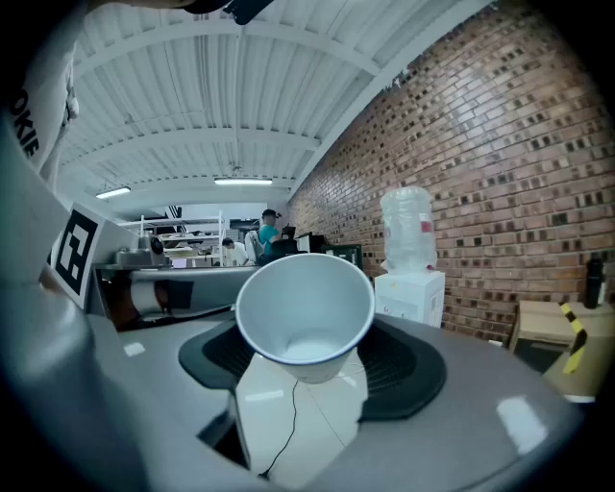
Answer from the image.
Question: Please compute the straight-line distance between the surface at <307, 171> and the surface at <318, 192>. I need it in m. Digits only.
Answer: 0.693

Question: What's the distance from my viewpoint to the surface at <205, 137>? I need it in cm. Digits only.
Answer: 153.8

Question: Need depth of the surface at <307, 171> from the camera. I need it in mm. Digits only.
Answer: 2589

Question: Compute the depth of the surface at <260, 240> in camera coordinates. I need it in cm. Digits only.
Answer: 191.9

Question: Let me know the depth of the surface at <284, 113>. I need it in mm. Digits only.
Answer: 1591

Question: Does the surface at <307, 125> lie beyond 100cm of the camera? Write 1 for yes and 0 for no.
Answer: 1

